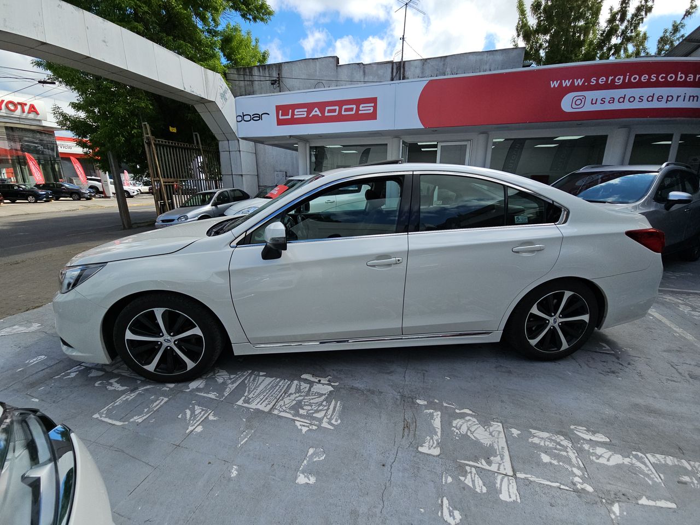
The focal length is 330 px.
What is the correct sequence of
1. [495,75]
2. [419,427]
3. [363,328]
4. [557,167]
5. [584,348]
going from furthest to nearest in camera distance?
[557,167], [495,75], [584,348], [363,328], [419,427]

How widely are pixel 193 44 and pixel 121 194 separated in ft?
20.4

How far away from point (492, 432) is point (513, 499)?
18.0 inches

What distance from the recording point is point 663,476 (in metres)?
1.84

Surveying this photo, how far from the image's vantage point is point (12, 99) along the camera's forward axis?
27641 mm

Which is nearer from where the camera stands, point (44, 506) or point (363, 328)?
point (44, 506)

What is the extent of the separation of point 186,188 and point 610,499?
1369cm

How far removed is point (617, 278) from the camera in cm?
271

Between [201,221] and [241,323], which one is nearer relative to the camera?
[241,323]

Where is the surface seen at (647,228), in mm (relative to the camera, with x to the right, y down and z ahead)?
(2477, -280, 2750)

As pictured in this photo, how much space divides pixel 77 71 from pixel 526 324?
14.9 metres

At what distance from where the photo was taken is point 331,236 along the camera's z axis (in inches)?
101

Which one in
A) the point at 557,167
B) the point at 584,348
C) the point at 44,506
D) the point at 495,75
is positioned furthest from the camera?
the point at 557,167

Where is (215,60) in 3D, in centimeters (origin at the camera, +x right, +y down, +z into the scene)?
(-505, -759, 1240)

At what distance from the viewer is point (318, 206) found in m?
2.70

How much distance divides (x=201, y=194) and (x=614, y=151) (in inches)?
468

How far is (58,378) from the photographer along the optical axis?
2.80 m

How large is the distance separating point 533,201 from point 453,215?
689 millimetres

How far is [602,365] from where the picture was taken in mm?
2885

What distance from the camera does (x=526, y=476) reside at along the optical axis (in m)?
1.84

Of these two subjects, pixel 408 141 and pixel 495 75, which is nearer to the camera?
pixel 495 75

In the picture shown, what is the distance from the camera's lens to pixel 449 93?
807cm

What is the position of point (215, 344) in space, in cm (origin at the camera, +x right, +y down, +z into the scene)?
(-105, 64, 257)
